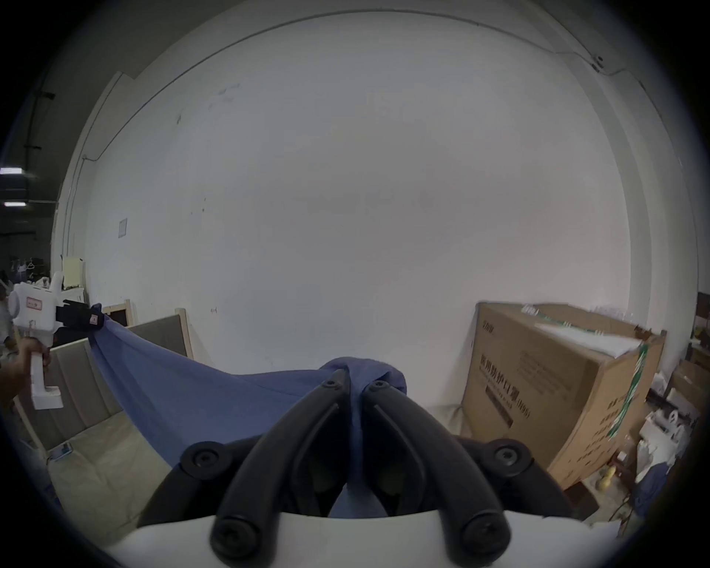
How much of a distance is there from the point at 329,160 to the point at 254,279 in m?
0.627

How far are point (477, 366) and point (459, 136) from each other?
0.989 m

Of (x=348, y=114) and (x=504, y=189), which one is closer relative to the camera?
(x=504, y=189)

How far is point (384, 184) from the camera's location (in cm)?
78.0

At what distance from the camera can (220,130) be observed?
862 mm

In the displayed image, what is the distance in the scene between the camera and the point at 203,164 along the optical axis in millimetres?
892

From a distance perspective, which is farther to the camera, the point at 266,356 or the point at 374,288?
the point at 266,356

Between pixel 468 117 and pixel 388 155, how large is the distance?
0.471 m

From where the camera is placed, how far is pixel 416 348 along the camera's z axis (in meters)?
0.828

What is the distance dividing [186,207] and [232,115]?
24.28 inches

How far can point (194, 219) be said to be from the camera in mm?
927

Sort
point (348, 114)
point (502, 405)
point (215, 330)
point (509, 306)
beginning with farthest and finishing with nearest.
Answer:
point (215, 330), point (348, 114), point (509, 306), point (502, 405)

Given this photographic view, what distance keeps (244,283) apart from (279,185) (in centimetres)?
48.1

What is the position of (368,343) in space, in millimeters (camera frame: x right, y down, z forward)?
(56, 245, 853)

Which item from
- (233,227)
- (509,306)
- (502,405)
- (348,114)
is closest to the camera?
(502,405)

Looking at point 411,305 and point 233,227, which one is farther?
point 233,227

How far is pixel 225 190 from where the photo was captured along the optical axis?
2.898ft

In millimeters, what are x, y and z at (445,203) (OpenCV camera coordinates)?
(364, -325, 753)

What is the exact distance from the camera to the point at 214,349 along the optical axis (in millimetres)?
980

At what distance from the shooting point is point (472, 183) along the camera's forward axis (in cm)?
72.5

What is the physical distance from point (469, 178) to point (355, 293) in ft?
2.244

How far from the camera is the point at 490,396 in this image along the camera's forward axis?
1.840 feet

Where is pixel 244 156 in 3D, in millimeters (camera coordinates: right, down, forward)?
(-563, -652, 853)
